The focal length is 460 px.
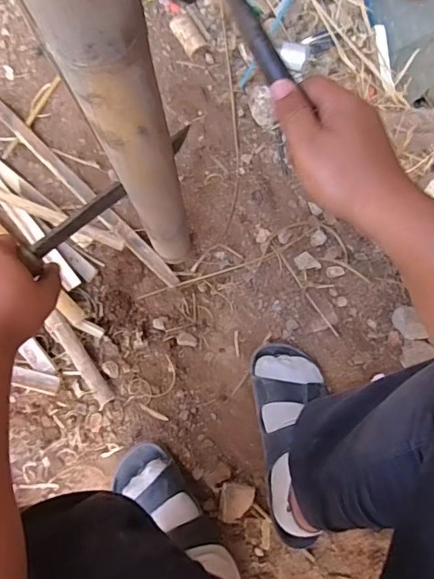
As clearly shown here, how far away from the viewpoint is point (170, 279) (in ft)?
2.290

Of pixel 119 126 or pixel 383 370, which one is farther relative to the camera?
pixel 383 370

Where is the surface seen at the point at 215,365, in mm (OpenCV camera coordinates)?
(-2, 114, 712)

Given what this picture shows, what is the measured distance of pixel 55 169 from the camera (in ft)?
2.509

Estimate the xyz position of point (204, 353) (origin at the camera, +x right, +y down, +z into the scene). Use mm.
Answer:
(-18, 97, 715)

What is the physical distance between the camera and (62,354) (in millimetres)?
717

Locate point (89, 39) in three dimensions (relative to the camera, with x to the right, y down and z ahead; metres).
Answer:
(-0.069, -0.136, 0.249)

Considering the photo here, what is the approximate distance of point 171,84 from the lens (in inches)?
30.79

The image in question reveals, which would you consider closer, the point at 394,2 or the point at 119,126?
the point at 119,126

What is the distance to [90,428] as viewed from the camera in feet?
2.295

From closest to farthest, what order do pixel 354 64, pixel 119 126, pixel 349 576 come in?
pixel 119 126 → pixel 349 576 → pixel 354 64

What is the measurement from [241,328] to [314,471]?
0.241 m

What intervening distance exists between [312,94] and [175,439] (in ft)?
1.722

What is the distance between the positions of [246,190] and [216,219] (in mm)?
69

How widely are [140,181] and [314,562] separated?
573 mm

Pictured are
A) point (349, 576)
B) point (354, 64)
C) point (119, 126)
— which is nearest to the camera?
point (119, 126)

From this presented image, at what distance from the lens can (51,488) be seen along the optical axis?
69.7 cm

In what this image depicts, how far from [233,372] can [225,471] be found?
0.139 metres

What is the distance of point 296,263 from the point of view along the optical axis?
728 mm

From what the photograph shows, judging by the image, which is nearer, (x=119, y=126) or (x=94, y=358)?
(x=119, y=126)

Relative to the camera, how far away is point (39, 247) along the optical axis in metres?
0.432

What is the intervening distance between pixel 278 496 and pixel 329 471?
113 mm

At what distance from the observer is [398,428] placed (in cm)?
41.4
